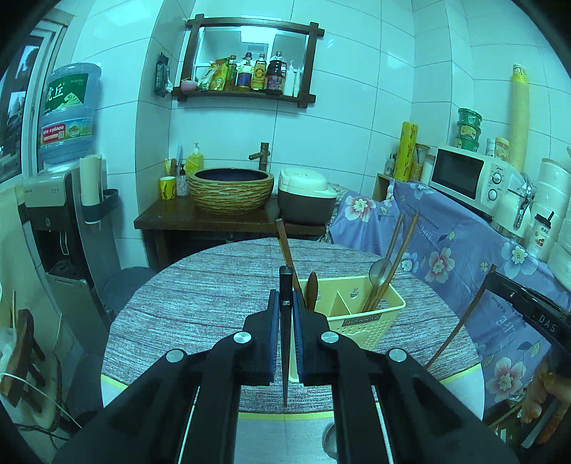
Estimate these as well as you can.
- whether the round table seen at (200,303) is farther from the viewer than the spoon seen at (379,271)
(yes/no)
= Yes.
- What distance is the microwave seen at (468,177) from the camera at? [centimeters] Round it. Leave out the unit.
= 70
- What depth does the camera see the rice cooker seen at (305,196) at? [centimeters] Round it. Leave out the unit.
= 77
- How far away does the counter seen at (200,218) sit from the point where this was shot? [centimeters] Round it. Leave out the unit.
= 80
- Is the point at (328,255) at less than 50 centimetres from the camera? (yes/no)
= No.
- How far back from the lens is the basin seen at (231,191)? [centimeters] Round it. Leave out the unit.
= 78
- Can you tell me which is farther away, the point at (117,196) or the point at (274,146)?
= point at (274,146)
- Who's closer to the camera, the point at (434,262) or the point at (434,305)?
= point at (434,305)
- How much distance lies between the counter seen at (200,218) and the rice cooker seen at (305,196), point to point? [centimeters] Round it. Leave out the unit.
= 41
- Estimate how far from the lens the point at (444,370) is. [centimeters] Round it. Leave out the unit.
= 28
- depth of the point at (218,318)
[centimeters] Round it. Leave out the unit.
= 38
